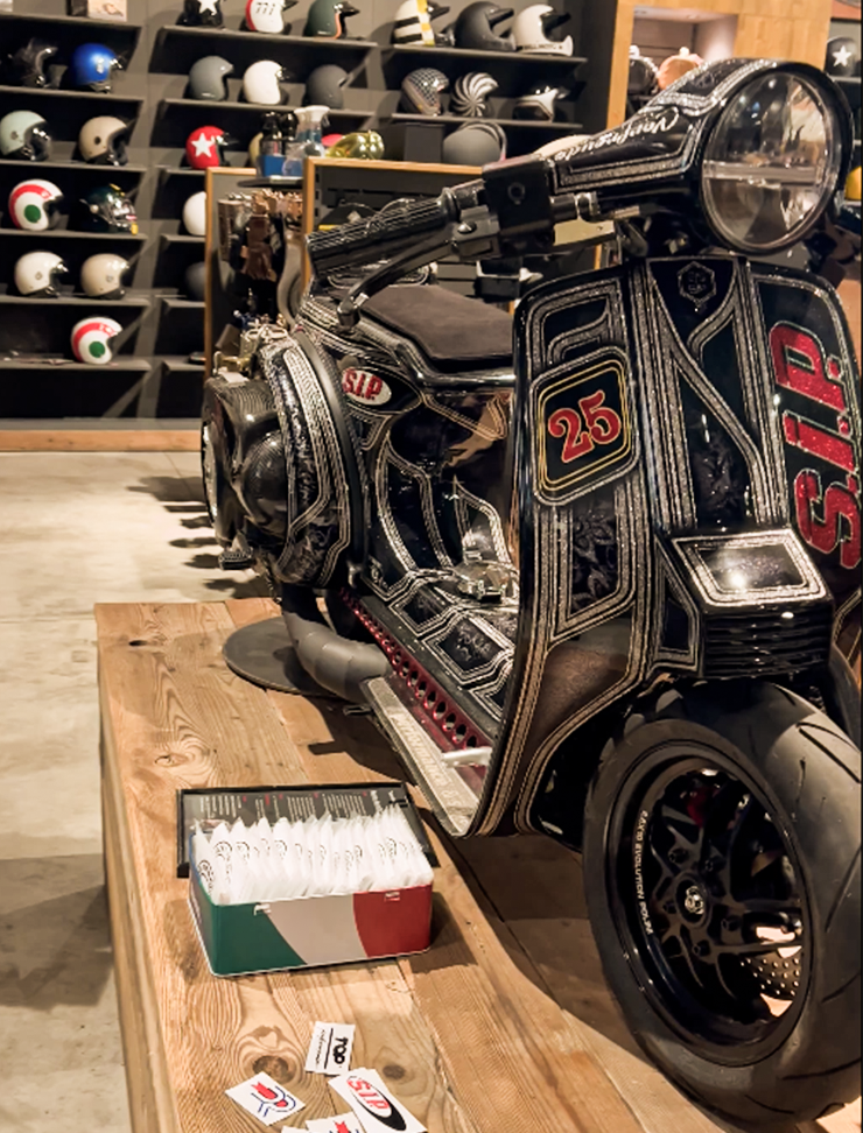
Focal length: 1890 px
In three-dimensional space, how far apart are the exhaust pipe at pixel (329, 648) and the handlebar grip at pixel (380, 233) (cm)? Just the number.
43.7
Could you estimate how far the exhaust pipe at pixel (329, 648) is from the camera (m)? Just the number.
1.804
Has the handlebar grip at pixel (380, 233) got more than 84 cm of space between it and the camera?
yes
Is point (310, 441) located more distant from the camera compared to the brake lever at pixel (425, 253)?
yes
